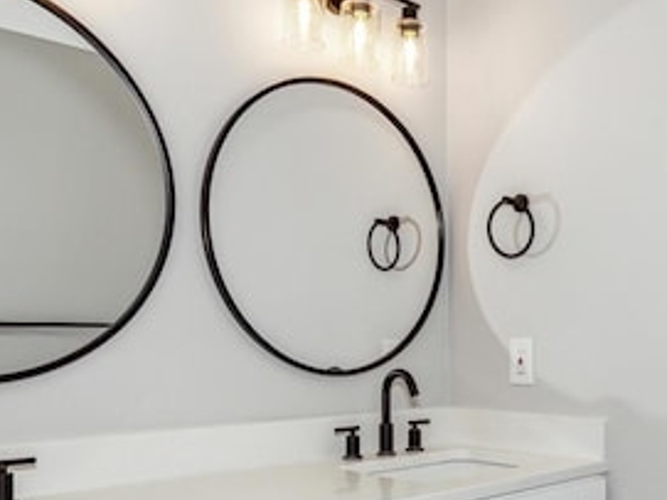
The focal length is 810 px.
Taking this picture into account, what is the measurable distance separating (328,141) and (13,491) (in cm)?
112

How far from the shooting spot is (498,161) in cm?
229

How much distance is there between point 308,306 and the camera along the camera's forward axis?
2.11 m

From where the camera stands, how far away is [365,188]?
89.4 inches

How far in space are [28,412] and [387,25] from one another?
54.4 inches

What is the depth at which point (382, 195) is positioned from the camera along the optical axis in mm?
2302

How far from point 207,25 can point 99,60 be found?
289 millimetres

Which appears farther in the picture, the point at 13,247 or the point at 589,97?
the point at 589,97

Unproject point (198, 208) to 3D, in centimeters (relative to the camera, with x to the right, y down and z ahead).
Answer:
(-30, -9, 194)

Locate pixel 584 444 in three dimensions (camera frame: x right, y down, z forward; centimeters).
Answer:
(63, 49, 194)

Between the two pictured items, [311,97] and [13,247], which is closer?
[13,247]

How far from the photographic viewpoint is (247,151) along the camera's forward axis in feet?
6.72

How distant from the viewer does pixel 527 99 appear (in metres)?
2.21

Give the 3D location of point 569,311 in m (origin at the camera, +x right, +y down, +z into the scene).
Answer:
(0.61, 0.16, 2.02)

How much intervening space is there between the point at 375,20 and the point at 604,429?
4.06 feet

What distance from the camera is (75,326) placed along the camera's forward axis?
1.73 meters

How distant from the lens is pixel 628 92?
6.43ft

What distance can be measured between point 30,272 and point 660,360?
4.48 ft

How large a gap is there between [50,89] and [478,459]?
1281 millimetres

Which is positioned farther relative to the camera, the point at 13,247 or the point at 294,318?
the point at 294,318

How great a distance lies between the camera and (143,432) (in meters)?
1.78
